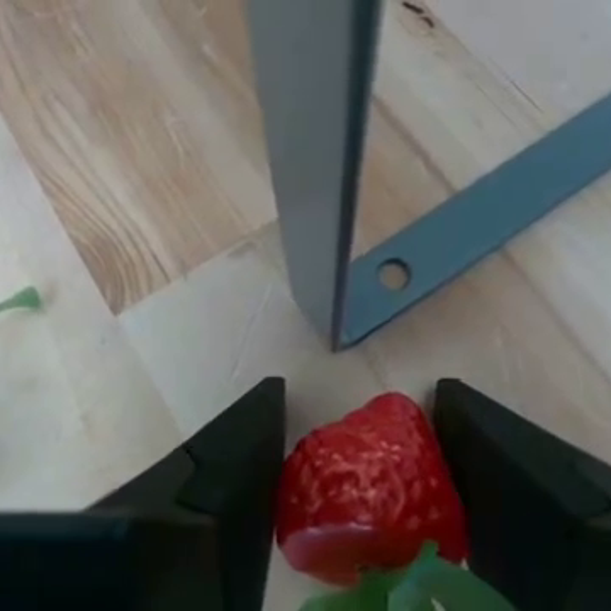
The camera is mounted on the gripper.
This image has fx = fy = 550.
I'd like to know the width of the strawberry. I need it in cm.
2.8
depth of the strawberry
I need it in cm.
8.3
